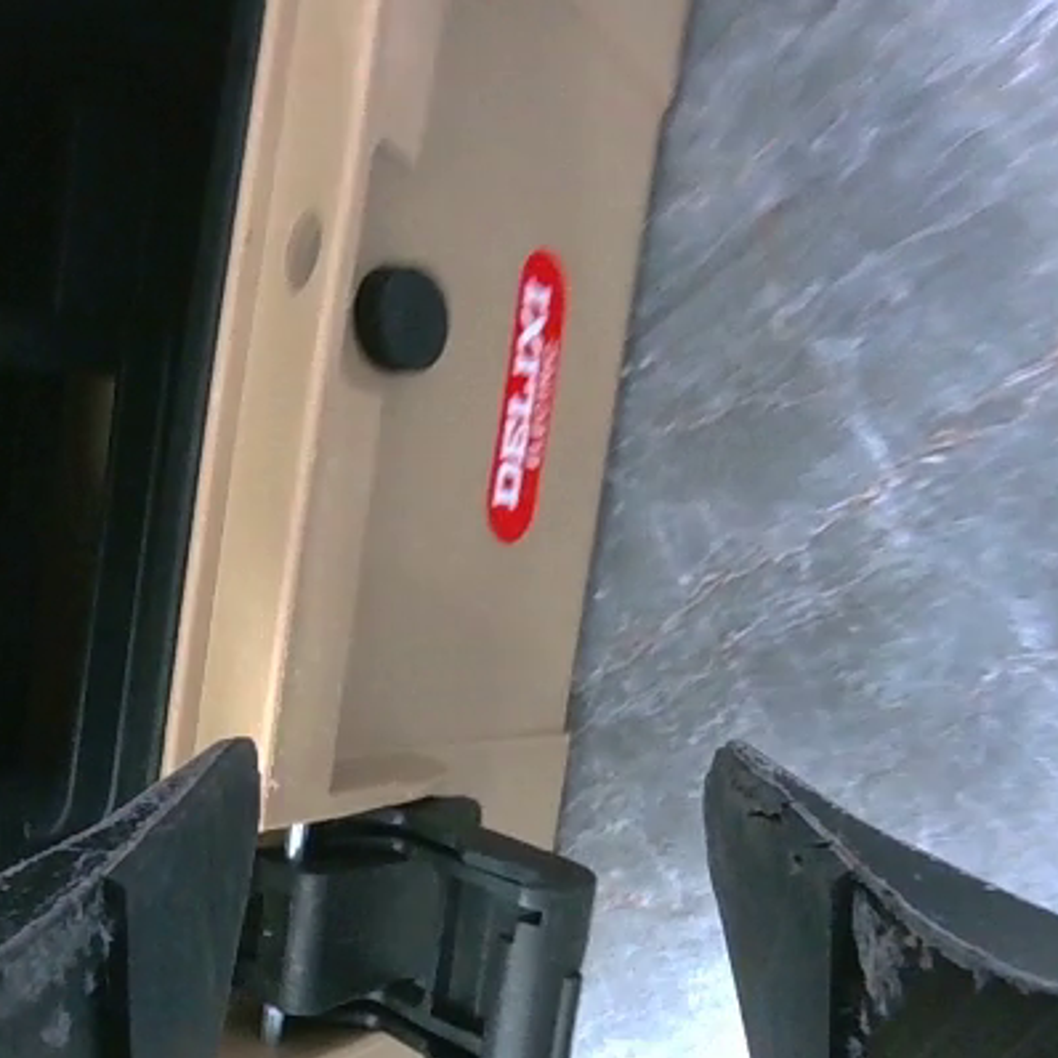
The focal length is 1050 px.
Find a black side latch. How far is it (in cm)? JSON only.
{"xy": [418, 923], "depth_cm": 22.2}
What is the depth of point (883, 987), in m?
0.084
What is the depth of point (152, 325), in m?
0.276
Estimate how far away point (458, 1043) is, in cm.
20.7
